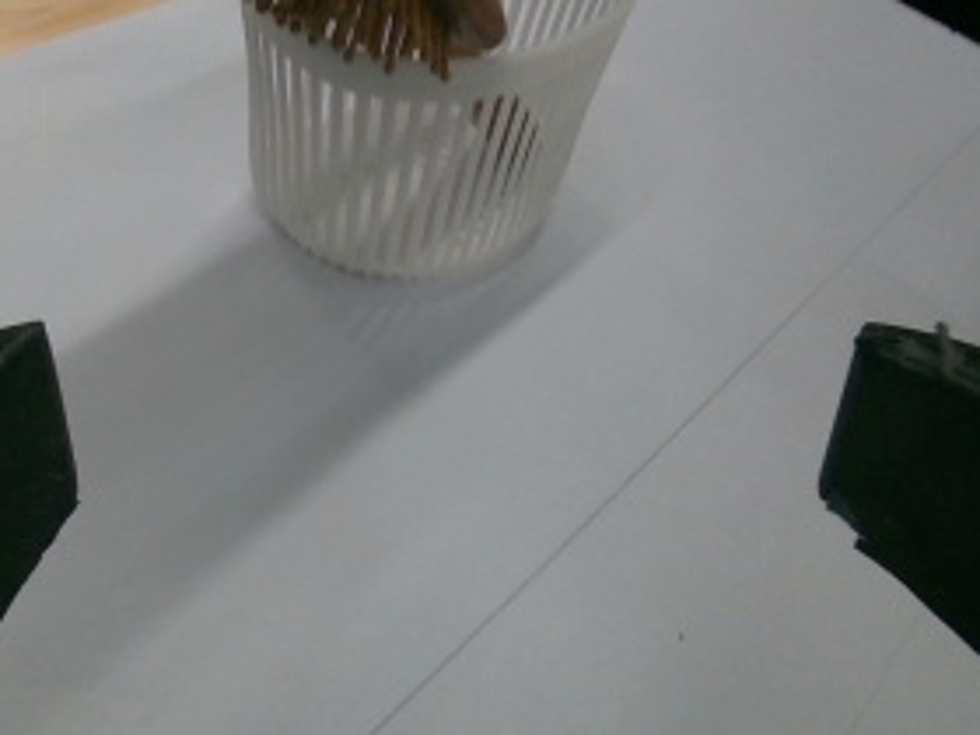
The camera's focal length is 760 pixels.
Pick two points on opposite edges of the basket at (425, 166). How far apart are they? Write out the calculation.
Real size: about 11.3 cm
Edges: (250, 140), (575, 140)
Size in the image = 575 - 250 = 325 px
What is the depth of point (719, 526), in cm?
24.4
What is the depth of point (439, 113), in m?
0.21
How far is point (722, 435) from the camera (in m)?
0.26
